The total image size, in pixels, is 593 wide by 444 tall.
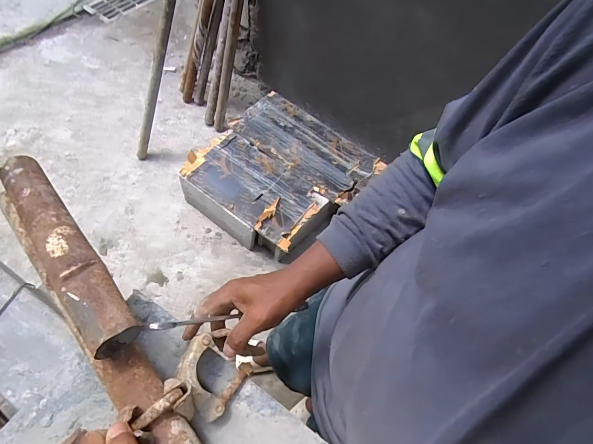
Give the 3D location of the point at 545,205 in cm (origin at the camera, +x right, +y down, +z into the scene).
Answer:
(13.3, -0.9, 19.9)

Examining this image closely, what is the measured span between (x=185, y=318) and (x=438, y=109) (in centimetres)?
132.6

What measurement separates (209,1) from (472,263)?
5.620ft

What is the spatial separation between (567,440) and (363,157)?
4.685 feet

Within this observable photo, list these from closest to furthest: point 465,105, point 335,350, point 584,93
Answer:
point 584,93 → point 465,105 → point 335,350

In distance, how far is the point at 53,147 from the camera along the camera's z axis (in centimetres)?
166.3

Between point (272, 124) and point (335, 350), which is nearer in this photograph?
point (335, 350)

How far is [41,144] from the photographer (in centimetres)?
167.3

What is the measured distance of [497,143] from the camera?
0.241 meters

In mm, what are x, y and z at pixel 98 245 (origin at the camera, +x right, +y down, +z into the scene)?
(-821, 98, 1396)

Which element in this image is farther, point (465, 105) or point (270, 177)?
point (270, 177)

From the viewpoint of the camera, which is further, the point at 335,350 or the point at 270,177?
the point at 270,177

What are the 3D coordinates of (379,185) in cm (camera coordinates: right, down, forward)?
(9.5, -4.4, 42.0)

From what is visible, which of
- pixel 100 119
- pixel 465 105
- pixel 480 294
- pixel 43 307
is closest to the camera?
pixel 480 294

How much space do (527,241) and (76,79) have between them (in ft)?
7.743

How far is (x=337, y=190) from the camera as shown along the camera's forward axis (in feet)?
4.674

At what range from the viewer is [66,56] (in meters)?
2.001

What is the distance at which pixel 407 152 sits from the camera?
1.366 ft

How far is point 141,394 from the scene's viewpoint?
0.343 m

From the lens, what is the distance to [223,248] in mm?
1480

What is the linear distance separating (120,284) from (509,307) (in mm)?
1411

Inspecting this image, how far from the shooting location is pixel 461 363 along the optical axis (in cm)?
23.5

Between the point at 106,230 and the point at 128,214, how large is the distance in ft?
0.363
